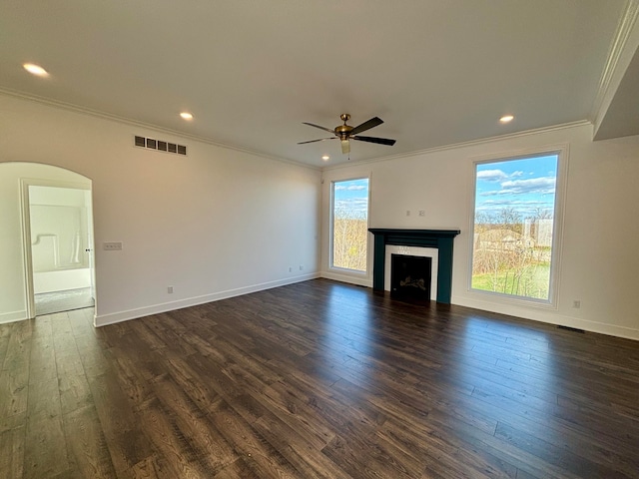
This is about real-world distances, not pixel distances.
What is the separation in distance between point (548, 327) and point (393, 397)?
123 inches

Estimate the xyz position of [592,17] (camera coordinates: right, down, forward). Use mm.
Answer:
(1945, -1583, 1825)

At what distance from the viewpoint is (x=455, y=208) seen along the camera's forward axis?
4812mm

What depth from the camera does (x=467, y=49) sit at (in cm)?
218

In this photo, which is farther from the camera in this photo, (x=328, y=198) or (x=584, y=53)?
(x=328, y=198)

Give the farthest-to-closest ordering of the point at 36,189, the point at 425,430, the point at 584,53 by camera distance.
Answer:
1. the point at 36,189
2. the point at 584,53
3. the point at 425,430

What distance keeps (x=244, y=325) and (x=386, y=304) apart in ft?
8.41

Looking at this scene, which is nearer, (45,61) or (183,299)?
(45,61)

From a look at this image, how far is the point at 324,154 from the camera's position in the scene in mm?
5465

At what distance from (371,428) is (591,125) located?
16.0ft

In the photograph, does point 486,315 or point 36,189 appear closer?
point 486,315

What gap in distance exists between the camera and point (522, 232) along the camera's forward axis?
4.24 m

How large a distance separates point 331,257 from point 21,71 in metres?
5.95

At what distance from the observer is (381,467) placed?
5.12 feet

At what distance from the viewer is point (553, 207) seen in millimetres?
3953

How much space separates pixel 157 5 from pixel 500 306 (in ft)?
18.6

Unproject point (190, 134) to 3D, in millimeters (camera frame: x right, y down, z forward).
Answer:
(-2202, -1794, 4363)

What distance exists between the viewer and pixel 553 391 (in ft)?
7.56

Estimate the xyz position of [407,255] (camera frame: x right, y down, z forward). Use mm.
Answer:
(1867, 348, 5414)

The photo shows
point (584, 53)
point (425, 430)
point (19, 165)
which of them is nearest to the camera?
point (425, 430)

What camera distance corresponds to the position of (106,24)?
77.0 inches

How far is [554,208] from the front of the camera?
394 cm

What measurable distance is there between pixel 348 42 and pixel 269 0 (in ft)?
2.31
